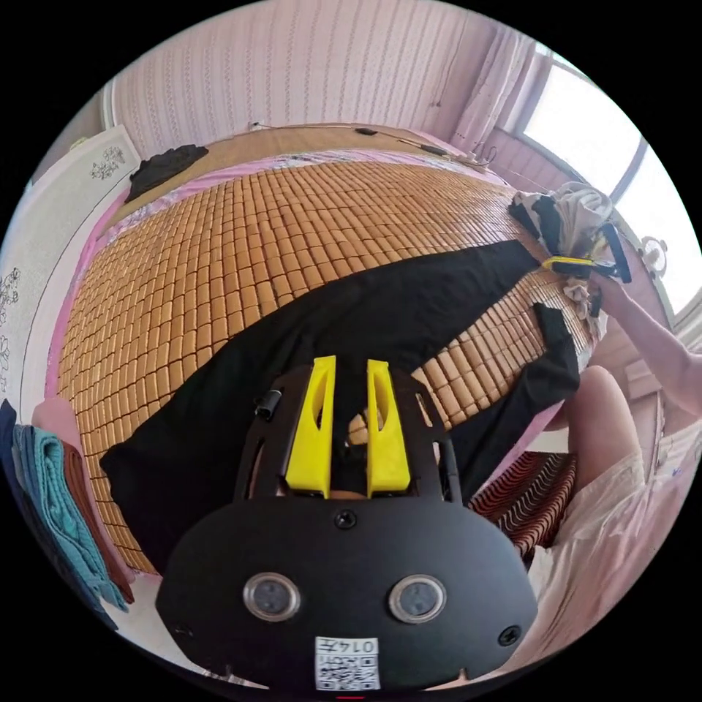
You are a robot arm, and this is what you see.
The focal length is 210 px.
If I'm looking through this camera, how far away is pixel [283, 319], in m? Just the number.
0.25
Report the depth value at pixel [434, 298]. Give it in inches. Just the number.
12
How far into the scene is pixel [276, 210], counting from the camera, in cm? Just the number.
34
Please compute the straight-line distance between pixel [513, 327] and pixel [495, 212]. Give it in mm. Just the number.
538
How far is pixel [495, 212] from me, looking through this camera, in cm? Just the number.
51
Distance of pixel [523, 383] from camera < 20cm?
no
